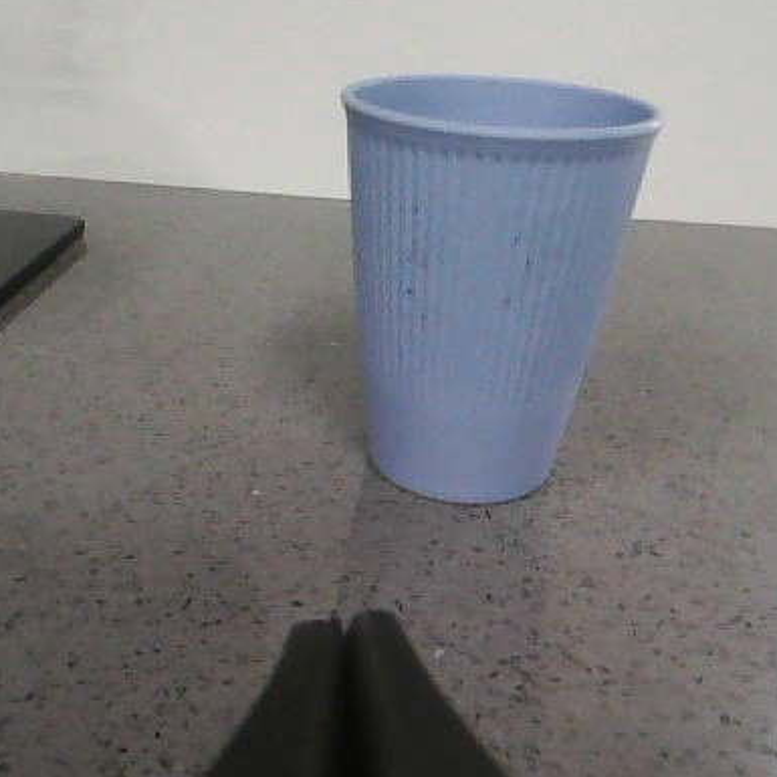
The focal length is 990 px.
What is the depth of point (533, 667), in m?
0.225
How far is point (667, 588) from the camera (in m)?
0.254
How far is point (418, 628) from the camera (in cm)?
23.3
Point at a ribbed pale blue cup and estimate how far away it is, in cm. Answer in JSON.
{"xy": [493, 283], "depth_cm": 24.1}
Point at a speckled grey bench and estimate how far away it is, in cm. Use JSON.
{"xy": [107, 566], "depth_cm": 24.9}
